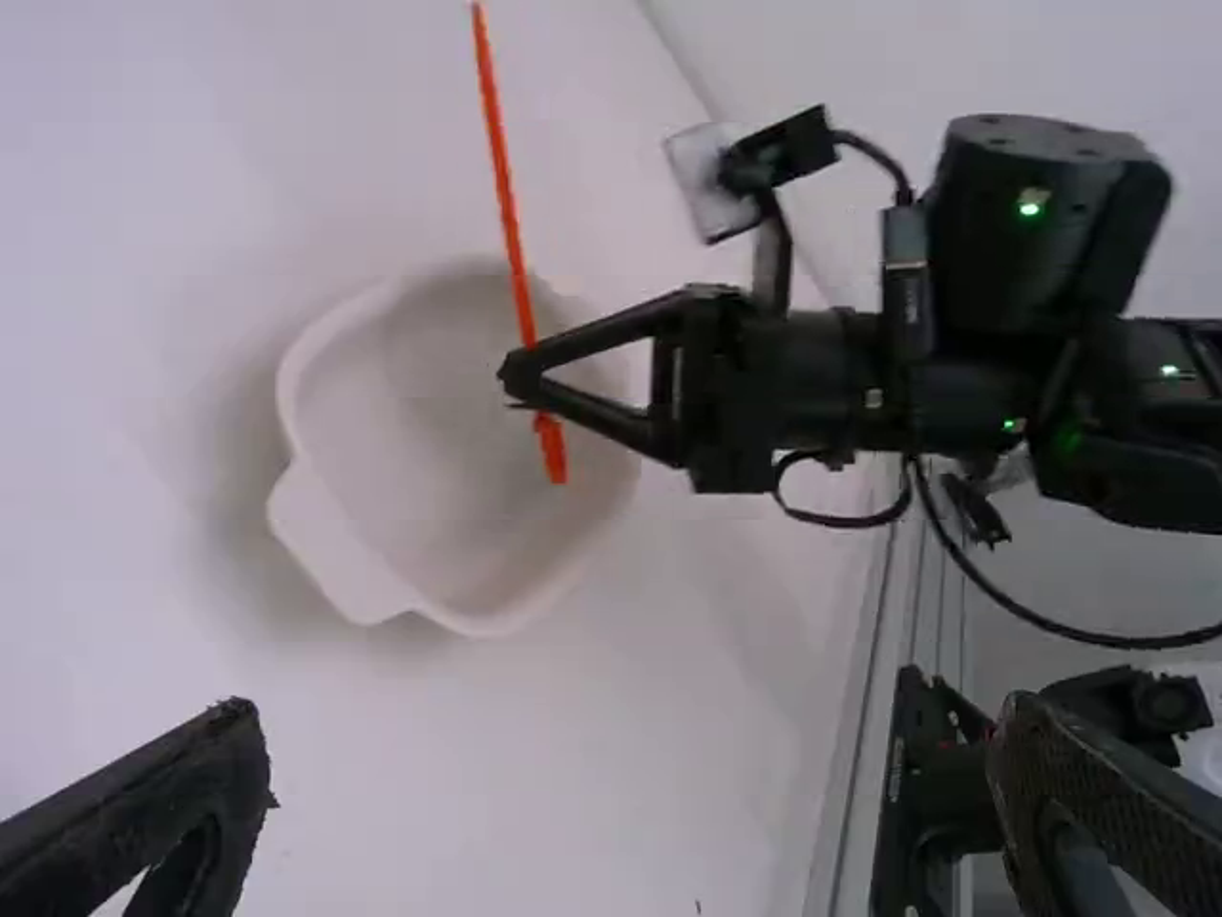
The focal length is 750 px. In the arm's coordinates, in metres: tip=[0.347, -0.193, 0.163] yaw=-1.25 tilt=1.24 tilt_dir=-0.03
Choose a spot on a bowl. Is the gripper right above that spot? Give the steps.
Bowl: pixel (354, 553)
Spot straight below the gripper: (144, 889)
Gap right in the picture: about 0.019 m
Gap up in the picture: about 0.098 m
Picture right, in the arm's axes = (cos(yaw), sin(yaw)) = (cos(-1.25), sin(-1.25)) = (0.315, -0.949)
Picture up, in the arm's axes = (-sin(yaw), cos(yaw)) = (0.949, 0.315)
Move = gap right * picture right + gap up * picture up = 0.019 * (0.315, -0.949) + 0.098 * (0.949, 0.315) = (0.099, 0.013) m
New position = tip + move = (0.347, -0.193) + (0.099, 0.013) = (0.446, -0.180) m
Length of the move = sqrt(0.099^2 + 0.013^2) = 0.100 m
Lined up (within 0.02 m)? 0.100 >= 0.02, so no
